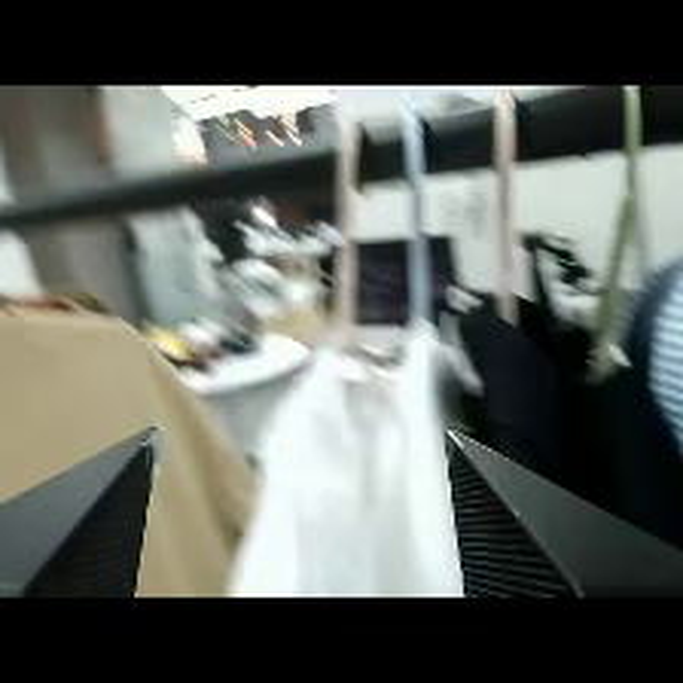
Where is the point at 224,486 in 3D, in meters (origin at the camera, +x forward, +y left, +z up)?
(0.722, 0.075, -0.112)

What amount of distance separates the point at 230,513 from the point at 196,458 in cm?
7.3

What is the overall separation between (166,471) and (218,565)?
0.344ft

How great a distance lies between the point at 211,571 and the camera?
65.7cm

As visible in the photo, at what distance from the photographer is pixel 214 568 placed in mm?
661

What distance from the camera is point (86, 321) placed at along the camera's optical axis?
64.0 cm

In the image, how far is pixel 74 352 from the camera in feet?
2.04

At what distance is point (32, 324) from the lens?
1.964ft

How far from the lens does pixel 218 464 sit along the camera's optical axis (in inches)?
28.33

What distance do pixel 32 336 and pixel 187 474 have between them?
0.624 feet

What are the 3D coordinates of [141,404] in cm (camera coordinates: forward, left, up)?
(65.5, 14.5, -2.4)

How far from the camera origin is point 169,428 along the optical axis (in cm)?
67.1

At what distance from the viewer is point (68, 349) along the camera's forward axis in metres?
0.62

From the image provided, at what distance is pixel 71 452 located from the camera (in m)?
0.60

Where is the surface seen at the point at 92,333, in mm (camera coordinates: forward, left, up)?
(640, 186, 41)
